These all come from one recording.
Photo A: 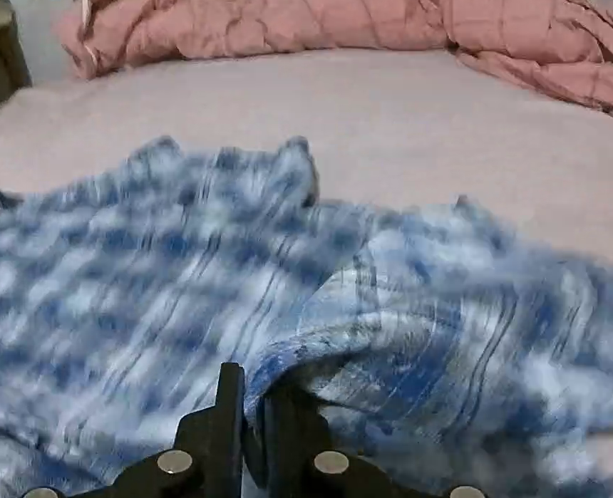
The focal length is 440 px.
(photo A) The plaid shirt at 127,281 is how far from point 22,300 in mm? about 79 mm
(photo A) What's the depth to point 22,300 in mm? about 250 mm
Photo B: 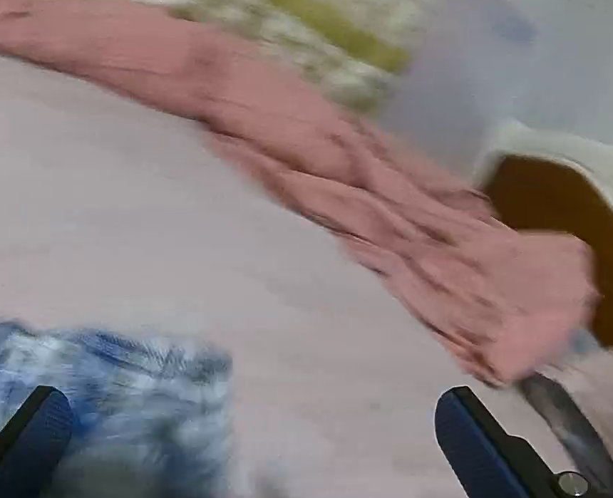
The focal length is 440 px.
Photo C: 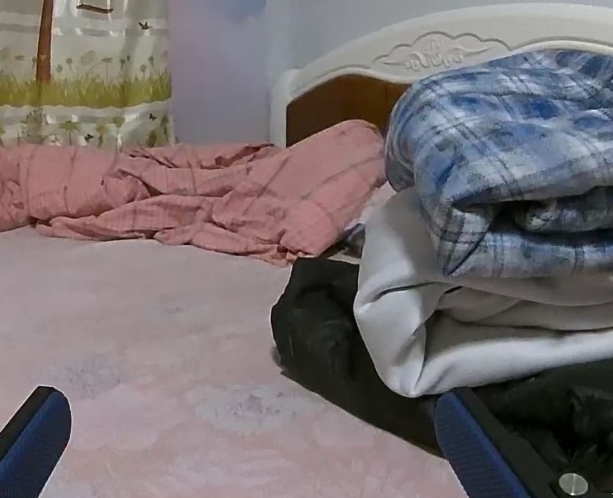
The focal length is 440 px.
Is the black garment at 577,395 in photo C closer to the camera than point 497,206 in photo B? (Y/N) Y
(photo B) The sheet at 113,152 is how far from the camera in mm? about 489 mm
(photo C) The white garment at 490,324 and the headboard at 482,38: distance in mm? about 907 mm
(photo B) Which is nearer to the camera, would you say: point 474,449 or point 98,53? point 474,449
